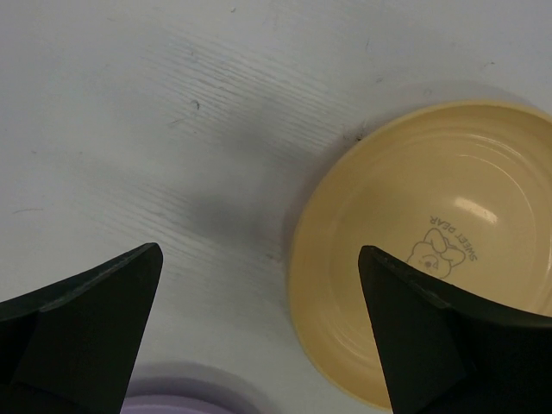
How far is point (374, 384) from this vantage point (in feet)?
0.743

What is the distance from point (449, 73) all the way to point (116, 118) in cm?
19.2

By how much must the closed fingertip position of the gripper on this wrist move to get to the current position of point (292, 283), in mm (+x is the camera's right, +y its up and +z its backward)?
(18, -25, -53)

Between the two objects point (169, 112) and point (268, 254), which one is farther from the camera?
point (268, 254)

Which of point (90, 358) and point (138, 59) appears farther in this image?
point (138, 59)

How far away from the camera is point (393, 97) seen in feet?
0.633

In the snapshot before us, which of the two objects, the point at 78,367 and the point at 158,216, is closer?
the point at 78,367

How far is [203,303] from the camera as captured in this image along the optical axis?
220mm

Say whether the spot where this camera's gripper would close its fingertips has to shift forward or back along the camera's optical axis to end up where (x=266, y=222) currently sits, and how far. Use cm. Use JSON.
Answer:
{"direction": "forward", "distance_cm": 5.9}

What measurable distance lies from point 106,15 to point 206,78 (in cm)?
6.0

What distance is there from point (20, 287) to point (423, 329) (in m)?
0.237

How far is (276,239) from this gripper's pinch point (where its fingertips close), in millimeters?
62

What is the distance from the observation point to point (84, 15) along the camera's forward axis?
0.579ft

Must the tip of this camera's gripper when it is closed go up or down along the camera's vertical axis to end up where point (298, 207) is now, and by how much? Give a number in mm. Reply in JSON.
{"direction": "up", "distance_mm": 20}

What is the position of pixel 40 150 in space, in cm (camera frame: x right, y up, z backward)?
(-13.4, 3.6, -19.2)

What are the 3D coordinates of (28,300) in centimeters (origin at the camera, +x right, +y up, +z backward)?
(-6.1, -2.2, -8.3)

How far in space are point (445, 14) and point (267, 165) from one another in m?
0.128

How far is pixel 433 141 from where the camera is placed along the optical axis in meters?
0.195

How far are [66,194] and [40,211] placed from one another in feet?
0.065

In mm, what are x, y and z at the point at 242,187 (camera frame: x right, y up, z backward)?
(-18, 15, -202)

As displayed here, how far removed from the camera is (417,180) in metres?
0.203

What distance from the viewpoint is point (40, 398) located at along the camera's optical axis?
75 millimetres

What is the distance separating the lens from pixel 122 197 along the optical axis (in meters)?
0.201

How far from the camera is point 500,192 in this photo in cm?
20.7

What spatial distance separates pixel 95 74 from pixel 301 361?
221 mm
